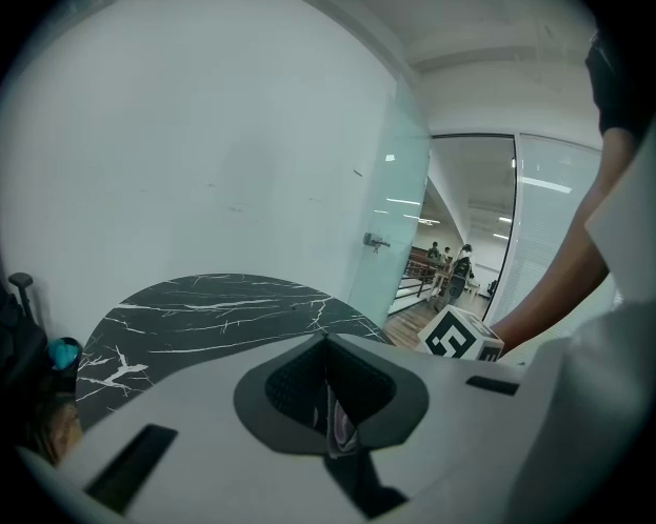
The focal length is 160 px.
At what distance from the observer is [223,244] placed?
613 mm

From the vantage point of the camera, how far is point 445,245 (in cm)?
382.5

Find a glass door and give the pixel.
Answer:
(395, 234)

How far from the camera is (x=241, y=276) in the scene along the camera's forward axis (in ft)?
2.15

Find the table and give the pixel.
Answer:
[209,307]

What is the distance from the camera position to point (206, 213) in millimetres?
537

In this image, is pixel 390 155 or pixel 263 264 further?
pixel 390 155

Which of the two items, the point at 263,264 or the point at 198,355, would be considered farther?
the point at 263,264

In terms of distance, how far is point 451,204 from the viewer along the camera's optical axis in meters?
2.62

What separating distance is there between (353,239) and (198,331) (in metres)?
0.95

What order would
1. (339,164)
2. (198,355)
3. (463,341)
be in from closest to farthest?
(463,341)
(198,355)
(339,164)

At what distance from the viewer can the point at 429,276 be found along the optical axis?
3669mm

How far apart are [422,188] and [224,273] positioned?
5.858ft

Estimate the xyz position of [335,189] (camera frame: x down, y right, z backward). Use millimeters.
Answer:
(-418, 44, -869)

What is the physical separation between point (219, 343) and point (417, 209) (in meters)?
1.75

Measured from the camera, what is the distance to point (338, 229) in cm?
96.5

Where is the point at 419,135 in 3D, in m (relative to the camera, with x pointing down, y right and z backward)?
(-1.204, 0.879, -1.147)

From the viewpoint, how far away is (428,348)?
16.5 cm

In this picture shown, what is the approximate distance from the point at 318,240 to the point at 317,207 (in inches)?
7.25
